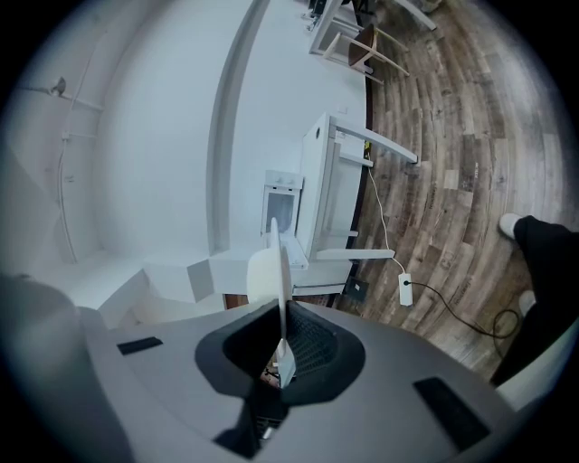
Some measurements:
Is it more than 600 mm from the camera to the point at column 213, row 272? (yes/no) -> yes
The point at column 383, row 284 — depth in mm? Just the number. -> 1026
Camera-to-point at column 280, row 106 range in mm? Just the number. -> 954
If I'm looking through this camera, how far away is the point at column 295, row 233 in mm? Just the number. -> 1012
